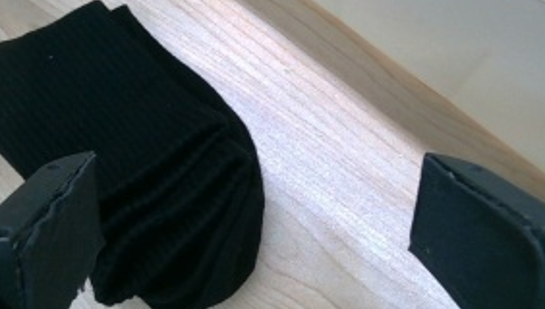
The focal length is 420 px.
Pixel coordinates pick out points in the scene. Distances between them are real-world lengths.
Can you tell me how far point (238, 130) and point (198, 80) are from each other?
0.030m

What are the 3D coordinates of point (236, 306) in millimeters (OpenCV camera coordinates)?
(-14, 59, 163)

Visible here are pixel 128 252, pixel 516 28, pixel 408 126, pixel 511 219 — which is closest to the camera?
pixel 511 219

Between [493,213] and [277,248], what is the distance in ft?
0.333

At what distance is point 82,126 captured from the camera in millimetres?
174

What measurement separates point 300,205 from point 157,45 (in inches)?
3.86

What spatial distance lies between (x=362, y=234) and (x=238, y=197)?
0.050 metres

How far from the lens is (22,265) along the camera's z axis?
6.1 cm

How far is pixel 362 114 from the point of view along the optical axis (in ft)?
0.602

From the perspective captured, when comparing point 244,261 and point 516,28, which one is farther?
point 244,261

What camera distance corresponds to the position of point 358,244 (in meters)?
0.169

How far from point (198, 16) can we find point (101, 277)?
127 mm

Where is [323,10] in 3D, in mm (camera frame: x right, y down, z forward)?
(23, -67, 199)

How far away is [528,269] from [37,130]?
0.177 meters

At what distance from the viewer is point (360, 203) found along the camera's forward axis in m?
0.173

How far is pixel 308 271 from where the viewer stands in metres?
0.166

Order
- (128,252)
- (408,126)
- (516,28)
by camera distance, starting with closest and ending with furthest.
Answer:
(516,28)
(128,252)
(408,126)

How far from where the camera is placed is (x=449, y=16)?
0.138m

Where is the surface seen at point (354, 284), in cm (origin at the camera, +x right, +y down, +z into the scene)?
(3.0, 4.9, 16.4)

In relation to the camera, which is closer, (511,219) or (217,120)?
(511,219)

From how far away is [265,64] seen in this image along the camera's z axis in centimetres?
19.2

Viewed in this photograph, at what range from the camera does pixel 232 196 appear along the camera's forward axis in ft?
0.547

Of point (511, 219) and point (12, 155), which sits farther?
point (12, 155)
